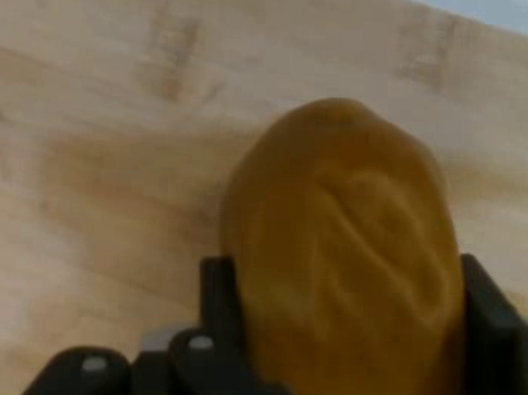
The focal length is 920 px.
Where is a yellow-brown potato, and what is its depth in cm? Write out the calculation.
Location: (344, 282)
Endpoints: (244, 306), (459, 257)
Span in pixels = sqrt((459 - 244)^2 + (306 - 257)^2) = 221 px
Physical span ≈ 3.9 cm
Distance = focal length * physical span / span in pixels = 920 * 3.9 / 221 = 16.2 cm
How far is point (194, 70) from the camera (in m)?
0.263
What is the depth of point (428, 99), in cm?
25.6
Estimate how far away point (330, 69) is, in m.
0.260
